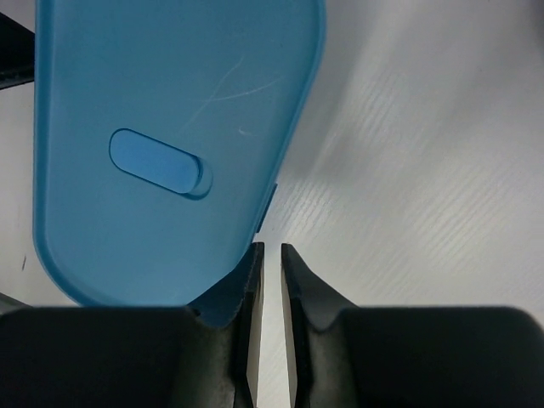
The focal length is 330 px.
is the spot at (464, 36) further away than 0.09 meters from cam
yes
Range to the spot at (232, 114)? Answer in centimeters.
14 centimeters
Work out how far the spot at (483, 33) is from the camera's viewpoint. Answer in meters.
0.14 meters
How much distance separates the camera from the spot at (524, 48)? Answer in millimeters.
145 millimeters
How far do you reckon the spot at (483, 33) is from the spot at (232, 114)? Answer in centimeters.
12 centimeters
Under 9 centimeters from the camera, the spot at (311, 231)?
no
